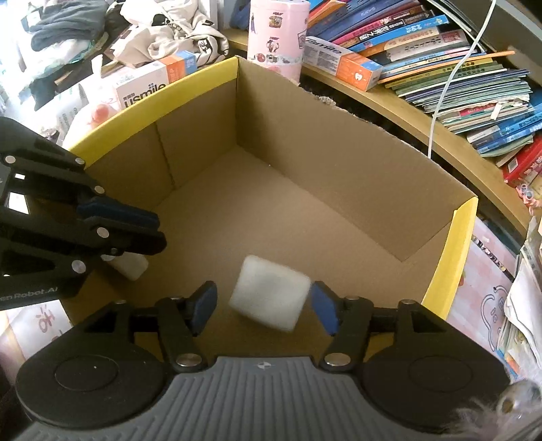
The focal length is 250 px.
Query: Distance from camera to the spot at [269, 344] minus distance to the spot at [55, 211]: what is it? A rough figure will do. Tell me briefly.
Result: 3 inches more distance.
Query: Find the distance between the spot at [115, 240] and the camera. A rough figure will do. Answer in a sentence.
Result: It's about 5 inches away.
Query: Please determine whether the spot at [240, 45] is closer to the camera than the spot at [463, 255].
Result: no
